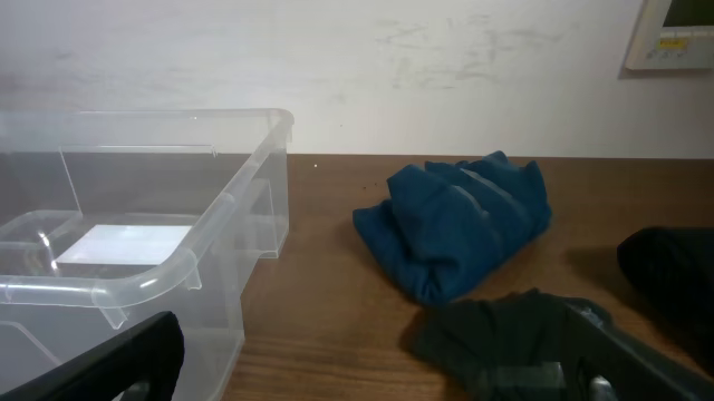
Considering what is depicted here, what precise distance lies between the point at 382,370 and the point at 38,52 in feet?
2.410

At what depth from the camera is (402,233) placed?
325 millimetres

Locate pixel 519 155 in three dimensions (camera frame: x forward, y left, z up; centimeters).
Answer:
(60.0, -27.5, 7.3)

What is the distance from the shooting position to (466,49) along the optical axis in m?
0.526

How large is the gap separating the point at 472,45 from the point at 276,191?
1.193 ft

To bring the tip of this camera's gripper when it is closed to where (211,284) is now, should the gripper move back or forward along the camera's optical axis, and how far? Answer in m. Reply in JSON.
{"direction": "forward", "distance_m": 0.132}

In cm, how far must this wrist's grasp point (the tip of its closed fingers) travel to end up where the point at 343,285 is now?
25.8

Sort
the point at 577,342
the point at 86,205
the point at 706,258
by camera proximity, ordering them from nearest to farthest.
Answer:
the point at 577,342 < the point at 706,258 < the point at 86,205

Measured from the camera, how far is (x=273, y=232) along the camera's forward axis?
37.6 cm

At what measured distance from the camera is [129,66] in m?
0.591

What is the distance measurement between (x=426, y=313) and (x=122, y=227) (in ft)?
1.236

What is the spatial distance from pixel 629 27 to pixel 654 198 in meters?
0.236

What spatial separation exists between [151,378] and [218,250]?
0.157m

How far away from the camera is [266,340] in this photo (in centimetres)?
29.4

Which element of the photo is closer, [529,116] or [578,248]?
[578,248]

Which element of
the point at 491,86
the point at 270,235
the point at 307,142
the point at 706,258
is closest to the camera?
the point at 706,258

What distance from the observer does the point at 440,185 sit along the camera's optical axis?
309 mm

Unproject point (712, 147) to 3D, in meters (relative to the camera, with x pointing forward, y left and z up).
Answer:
(0.560, -0.559, 0.080)

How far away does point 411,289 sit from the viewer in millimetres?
317

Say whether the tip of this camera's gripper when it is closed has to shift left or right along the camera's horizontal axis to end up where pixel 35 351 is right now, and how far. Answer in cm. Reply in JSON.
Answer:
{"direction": "left", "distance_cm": 18.5}

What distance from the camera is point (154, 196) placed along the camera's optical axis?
0.469m

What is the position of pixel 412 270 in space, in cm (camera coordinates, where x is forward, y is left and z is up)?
(31.5, -5.1, -6.2)

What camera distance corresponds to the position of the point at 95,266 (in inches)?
14.93

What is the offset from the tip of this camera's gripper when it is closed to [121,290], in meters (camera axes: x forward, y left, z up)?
(0.070, 0.107, -0.007)

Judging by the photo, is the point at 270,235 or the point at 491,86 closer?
the point at 270,235

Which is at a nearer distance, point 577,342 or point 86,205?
point 577,342

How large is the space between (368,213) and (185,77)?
435 millimetres
